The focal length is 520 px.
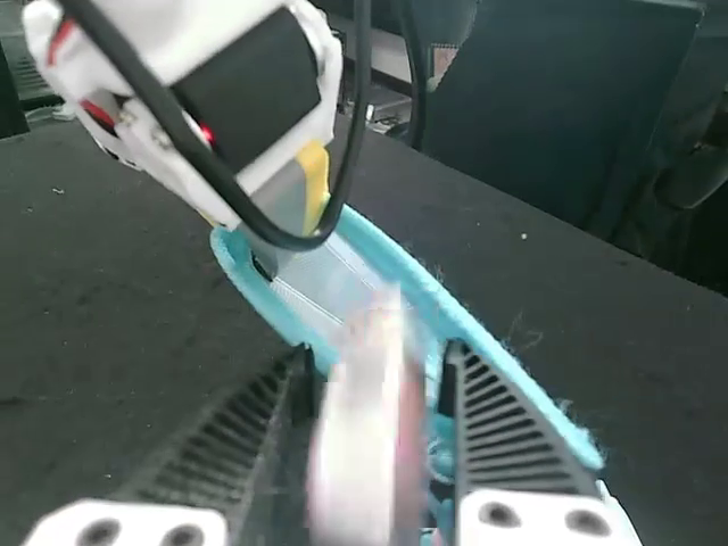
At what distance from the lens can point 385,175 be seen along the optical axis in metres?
0.491

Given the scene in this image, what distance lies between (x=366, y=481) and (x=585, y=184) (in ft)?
2.232

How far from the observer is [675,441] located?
0.966 feet

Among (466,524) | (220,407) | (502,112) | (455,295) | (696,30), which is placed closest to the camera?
(466,524)

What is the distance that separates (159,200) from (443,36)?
0.543 m

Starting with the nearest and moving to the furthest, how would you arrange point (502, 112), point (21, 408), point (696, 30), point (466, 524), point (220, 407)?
1. point (466, 524)
2. point (220, 407)
3. point (21, 408)
4. point (696, 30)
5. point (502, 112)

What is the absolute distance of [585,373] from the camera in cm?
32.7

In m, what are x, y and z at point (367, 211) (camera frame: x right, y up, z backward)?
(0.009, 0.050, -0.445)

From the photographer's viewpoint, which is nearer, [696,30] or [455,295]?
[455,295]

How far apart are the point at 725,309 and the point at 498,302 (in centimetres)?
16.9

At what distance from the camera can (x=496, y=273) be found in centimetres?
39.4

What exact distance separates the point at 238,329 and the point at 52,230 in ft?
0.602

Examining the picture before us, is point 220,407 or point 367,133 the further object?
point 367,133

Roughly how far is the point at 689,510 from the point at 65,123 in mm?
605

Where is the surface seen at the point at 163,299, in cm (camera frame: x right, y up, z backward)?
(-13.2, -2.1, -35.3)

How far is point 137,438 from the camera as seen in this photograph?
0.907 ft

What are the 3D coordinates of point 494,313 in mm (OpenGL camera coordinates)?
(96, -32, -362)

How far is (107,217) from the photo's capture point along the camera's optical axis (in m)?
0.416

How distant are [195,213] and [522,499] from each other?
0.392 meters

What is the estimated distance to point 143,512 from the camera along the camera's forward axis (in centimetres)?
7.5

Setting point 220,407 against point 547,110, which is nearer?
point 220,407

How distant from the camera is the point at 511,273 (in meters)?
0.395

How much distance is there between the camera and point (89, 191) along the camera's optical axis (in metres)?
0.441
